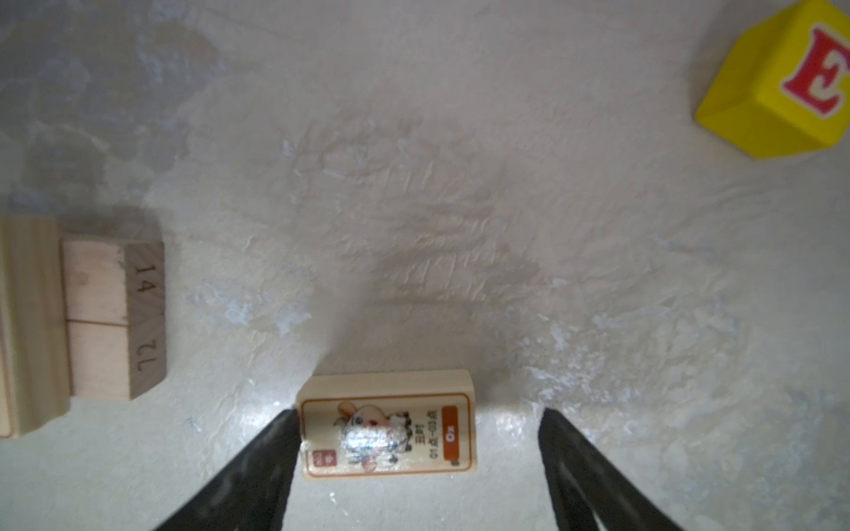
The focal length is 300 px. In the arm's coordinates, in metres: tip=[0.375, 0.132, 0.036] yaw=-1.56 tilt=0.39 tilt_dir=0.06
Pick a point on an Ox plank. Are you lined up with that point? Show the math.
Ox plank: at (386, 425)
Going straight down, the gripper lands at: (417, 428)
Error right in the image ≈ -0.010 m
Error up in the image ≈ 0.001 m
Image right, in the arm's axes = (cos(yaw), sin(yaw)) = (cos(-1.56), sin(-1.56)) = (0.011, -1.000)
Image up, in the arm's axes = (-sin(yaw), cos(yaw)) = (1.000, 0.011)
Move = error right × image right + error up × image up = -0.010 × (0.011, -1.000) + 0.001 × (1.000, 0.011) = (0.001, 0.010) m
Target = tip + move = (0.375, 0.132) + (0.001, 0.010) = (0.376, 0.142) m
Length of the move = √(0.001² + 0.010²) = 0.010 m
Lined up (within 0.02 m)? 0.010 < 0.02, so yes
